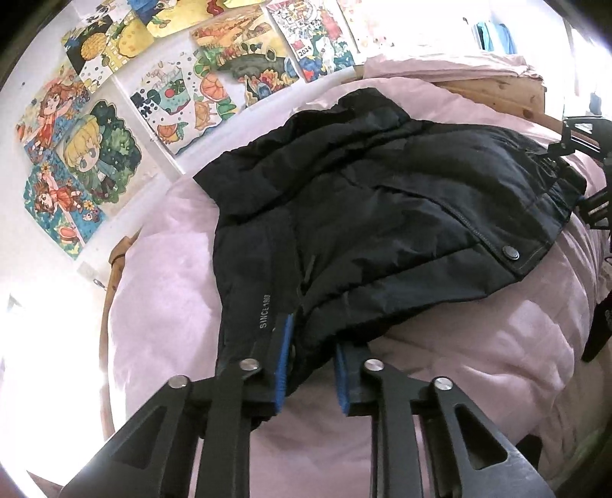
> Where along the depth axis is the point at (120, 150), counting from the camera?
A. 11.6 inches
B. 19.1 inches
B. 19.1 inches
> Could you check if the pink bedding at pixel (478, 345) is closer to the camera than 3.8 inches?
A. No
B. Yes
A. No
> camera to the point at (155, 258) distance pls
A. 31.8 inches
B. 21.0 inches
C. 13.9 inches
C. 13.9 inches
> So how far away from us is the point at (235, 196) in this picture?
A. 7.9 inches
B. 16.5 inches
B. 16.5 inches
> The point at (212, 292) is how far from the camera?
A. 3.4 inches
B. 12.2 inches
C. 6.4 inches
B. 12.2 inches
